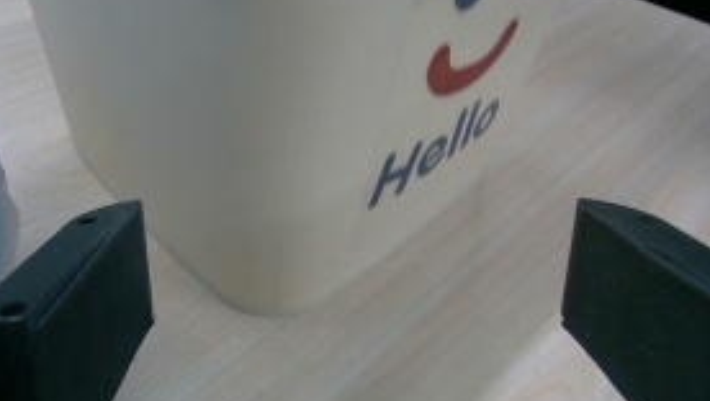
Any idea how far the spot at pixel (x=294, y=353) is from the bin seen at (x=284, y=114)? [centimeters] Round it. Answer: 8 centimeters.
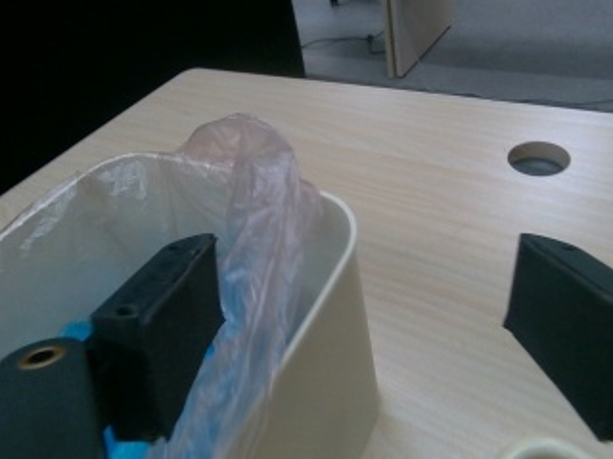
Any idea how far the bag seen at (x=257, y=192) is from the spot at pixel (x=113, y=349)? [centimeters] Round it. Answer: 11 centimeters.
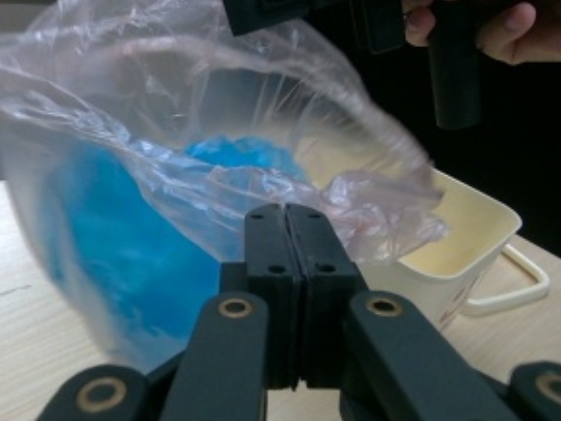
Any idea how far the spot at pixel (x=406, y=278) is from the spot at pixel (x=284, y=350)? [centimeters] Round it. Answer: 22 centimeters.
